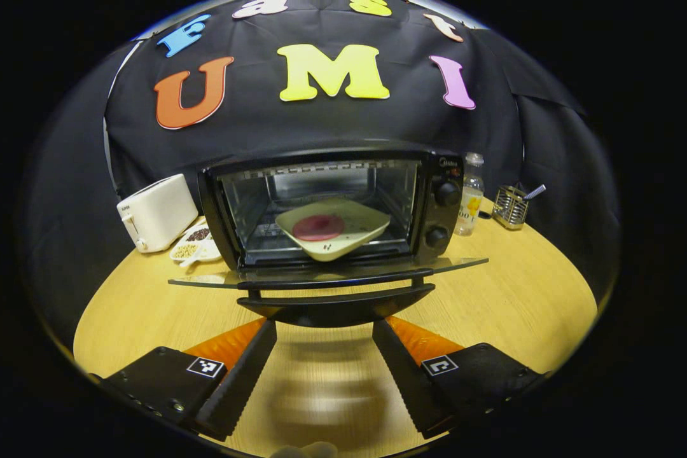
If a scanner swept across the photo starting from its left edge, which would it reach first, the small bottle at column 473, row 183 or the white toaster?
the white toaster
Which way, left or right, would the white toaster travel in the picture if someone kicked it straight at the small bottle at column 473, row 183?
right
